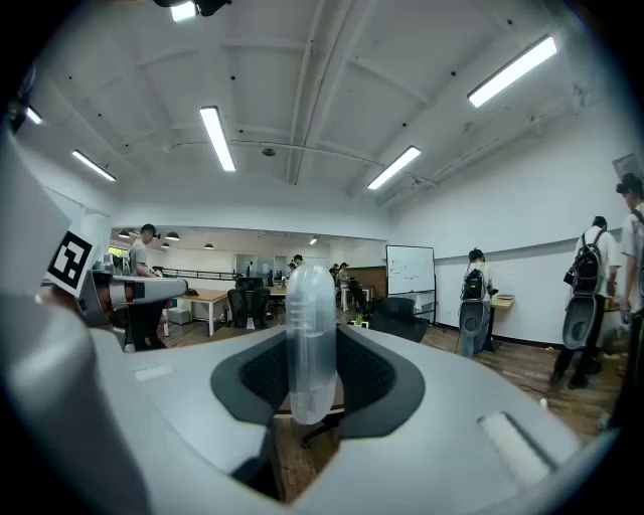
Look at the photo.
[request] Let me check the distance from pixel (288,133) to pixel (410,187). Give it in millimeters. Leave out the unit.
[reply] 2685
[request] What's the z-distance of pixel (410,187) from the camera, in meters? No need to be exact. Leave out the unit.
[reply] 2.92
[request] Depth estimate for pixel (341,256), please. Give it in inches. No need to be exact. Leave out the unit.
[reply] 260
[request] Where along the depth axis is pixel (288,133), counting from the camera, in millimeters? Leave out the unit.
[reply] 2173
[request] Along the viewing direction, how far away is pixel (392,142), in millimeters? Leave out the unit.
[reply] 2152
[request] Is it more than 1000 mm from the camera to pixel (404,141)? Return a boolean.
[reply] true
